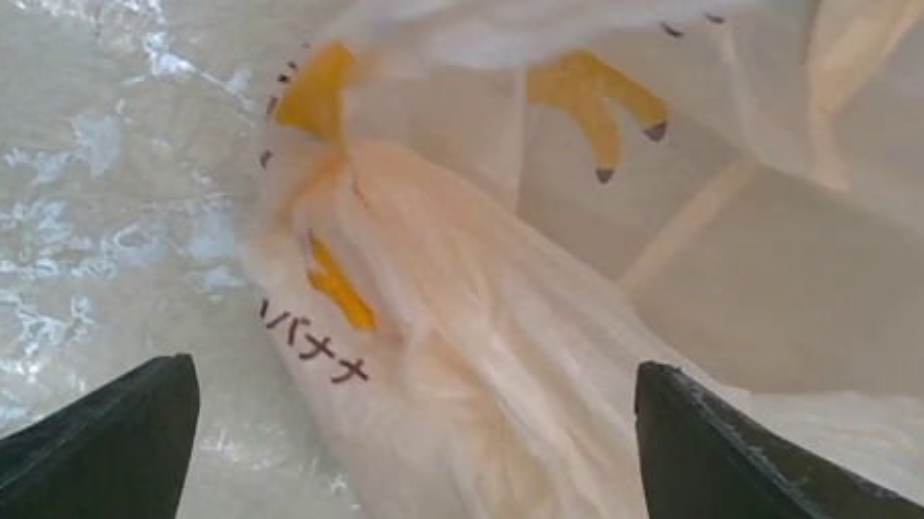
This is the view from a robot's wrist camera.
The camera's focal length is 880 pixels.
remaining end effector advance to the bag seen at <845, 249>? In m, please. Use a full sentence. Answer: Measured along the approach axis, the fingertips are short of the bag seen at <845, 249> by 0.147 m.
Which direction, left or right, aligns the end effector with the bag seen at <845, 249>? Use a full sentence. Answer: To bring the tool in line with the bag seen at <845, 249>, nudge it right.
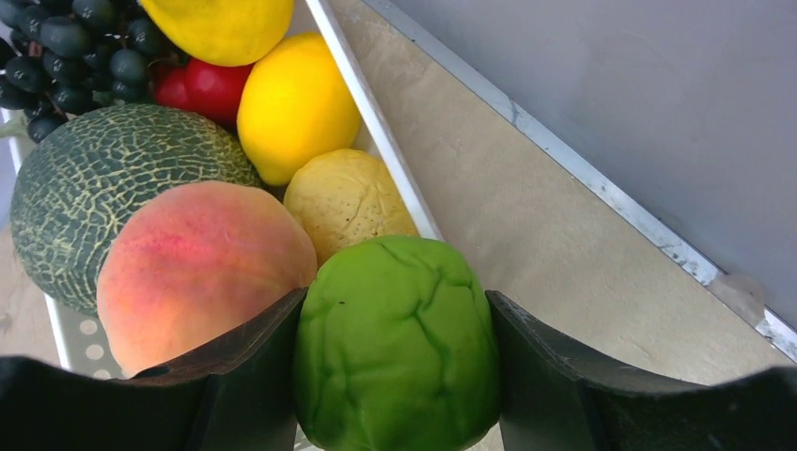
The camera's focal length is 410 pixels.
remaining end effector advance to the lemon? In m, please. Use a full sentence. Answer: Measured along the approach axis, the fingertips are short of the lemon by 0.106 m.
Which direction, left or right, aligns the end effector with the pale bumpy yellow fruit seen at <347, 197>? Use a full sentence. Answer: To bring the tool in line with the pale bumpy yellow fruit seen at <347, 197>, nudge it left.
